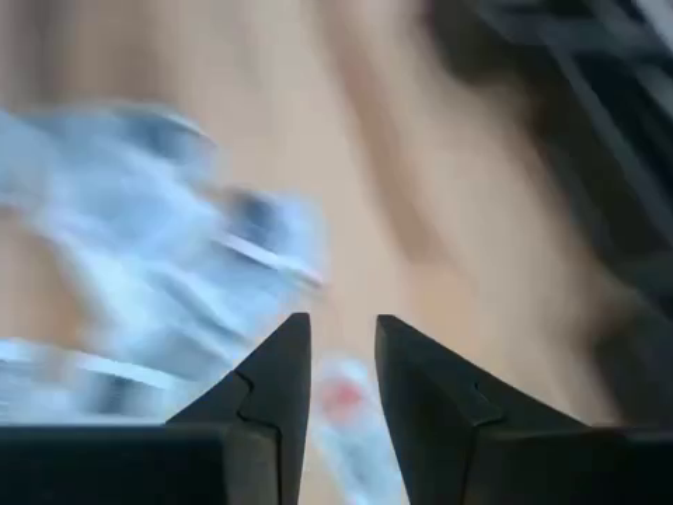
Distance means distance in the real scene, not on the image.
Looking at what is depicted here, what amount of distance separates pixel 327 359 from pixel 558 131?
21.2 cm

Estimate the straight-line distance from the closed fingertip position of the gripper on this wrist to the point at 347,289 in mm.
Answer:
119

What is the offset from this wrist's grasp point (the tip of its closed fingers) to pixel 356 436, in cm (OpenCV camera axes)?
(0.7, 6.1, 8.9)

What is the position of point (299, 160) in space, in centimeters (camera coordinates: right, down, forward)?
(-2.1, -5.1, 25.4)

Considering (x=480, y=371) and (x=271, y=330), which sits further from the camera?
(x=271, y=330)

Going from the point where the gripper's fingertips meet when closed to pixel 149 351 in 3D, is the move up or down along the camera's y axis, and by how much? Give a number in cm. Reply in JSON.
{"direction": "down", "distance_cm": 1.9}

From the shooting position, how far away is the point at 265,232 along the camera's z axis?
225mm

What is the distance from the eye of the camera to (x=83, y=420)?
15.8 cm

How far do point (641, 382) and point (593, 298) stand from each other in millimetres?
51

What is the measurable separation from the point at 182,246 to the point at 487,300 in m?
0.16

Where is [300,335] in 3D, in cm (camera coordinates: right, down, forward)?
(-0.7, 1.7, 9.1)

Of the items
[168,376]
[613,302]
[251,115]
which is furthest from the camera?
[613,302]

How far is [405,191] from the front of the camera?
0.27m

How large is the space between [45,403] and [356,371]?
0.13 metres

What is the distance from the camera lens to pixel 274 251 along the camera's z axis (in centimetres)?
22.2

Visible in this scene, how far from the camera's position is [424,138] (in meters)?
0.29

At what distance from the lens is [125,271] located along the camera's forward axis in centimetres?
18.5

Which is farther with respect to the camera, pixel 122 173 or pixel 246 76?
pixel 246 76

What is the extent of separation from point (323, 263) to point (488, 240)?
106mm

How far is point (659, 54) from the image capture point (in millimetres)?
330

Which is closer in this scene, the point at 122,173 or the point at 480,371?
the point at 480,371

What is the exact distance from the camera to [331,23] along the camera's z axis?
1.028 feet

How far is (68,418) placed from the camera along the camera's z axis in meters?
0.16

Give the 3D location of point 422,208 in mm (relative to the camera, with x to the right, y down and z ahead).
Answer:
(49, -26, 268)

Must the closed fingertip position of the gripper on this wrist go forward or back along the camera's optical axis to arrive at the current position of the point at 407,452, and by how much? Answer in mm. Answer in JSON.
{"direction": "back", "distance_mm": 24}

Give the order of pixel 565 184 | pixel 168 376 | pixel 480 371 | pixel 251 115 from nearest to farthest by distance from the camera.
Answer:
pixel 480 371 → pixel 168 376 → pixel 251 115 → pixel 565 184

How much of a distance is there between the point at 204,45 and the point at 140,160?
0.319 ft
